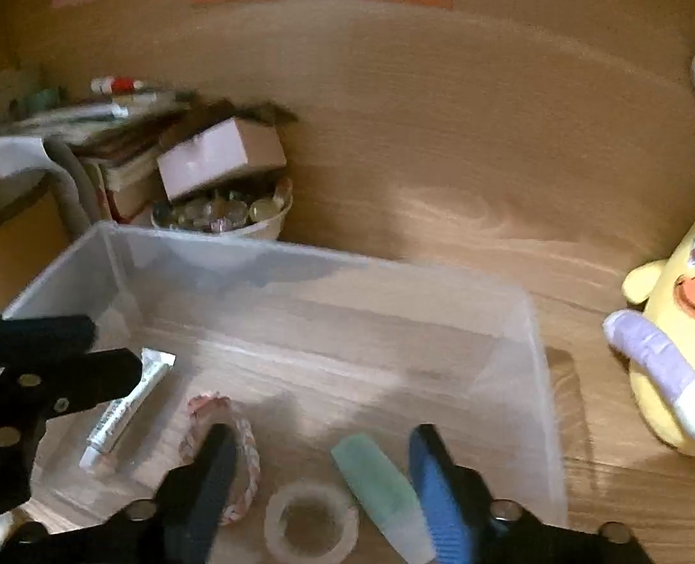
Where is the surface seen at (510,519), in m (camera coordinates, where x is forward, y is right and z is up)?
(0.069, 0.036, -0.049)

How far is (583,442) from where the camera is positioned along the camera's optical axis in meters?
0.203

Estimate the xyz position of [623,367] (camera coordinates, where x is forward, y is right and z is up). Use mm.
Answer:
(257, 224, -59)

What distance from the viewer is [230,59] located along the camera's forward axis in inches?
10.85

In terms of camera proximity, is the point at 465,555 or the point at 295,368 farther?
the point at 295,368

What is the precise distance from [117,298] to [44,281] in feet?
0.233

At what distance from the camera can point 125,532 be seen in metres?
0.058

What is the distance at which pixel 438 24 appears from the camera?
0.227 m

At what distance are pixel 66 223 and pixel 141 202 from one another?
0.061 meters

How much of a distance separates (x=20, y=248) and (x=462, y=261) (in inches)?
12.92

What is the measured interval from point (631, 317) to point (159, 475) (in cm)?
29.5

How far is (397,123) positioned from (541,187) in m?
0.117

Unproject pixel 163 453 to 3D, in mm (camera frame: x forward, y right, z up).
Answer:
(178, -97, -89)

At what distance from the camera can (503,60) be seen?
0.228 meters

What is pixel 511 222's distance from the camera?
0.965 ft

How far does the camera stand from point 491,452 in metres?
0.195

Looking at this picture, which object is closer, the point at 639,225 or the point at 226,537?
the point at 226,537

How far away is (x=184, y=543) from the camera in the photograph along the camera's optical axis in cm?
5.9

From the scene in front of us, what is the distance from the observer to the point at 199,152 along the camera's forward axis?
0.251 meters

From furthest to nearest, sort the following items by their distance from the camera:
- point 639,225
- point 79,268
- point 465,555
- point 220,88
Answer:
1. point 220,88
2. point 639,225
3. point 79,268
4. point 465,555

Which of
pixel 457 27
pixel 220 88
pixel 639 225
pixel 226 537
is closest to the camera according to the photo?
pixel 226 537

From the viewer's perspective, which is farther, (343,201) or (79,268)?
(343,201)

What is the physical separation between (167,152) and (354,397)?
214 mm
